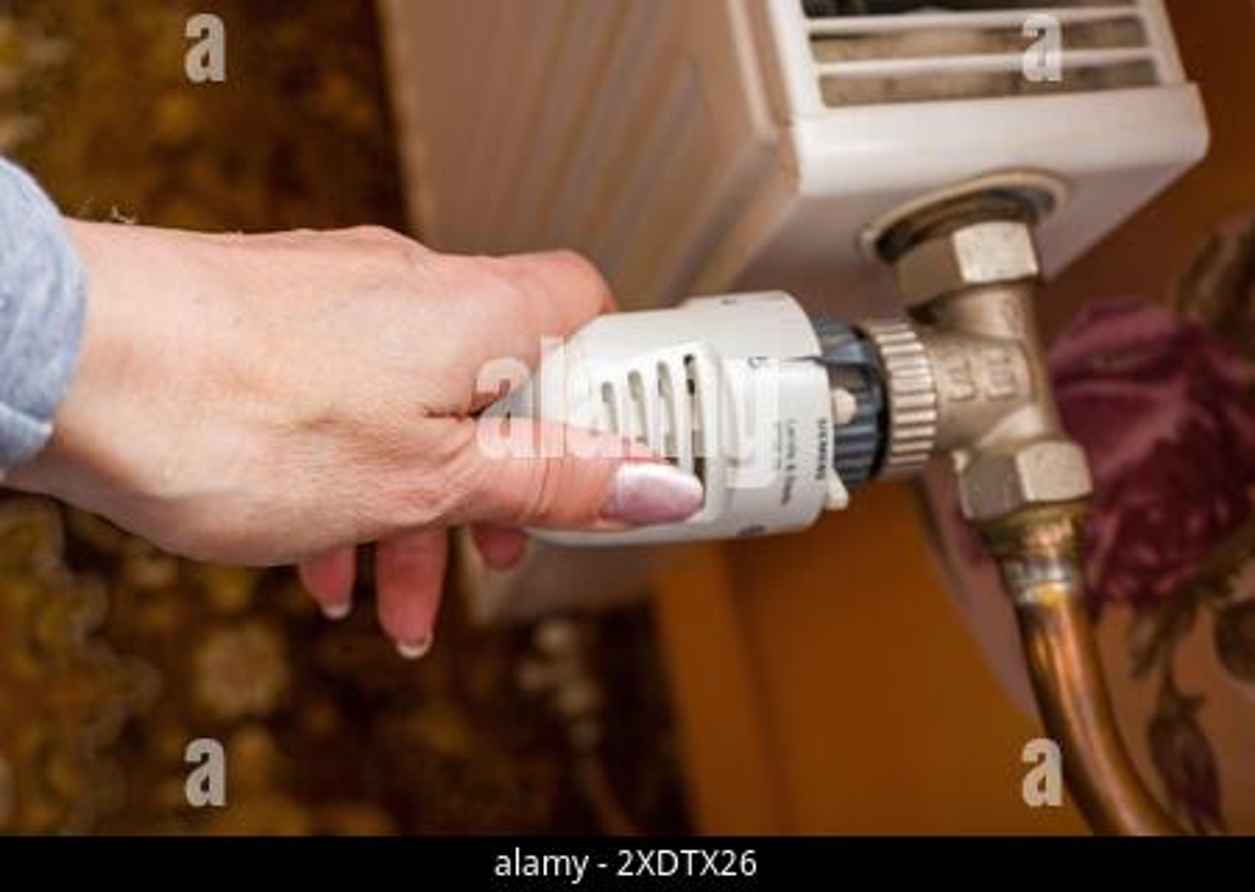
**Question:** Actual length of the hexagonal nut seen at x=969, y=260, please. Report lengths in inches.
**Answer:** 1.2 inches.

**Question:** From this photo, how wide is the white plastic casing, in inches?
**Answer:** 2.1 inches.

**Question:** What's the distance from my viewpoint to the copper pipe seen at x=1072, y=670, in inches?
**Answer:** 15.8 inches.

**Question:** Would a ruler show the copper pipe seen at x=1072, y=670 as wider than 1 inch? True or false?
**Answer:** False.

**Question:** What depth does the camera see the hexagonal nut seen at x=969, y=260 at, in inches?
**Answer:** 16.1 inches.

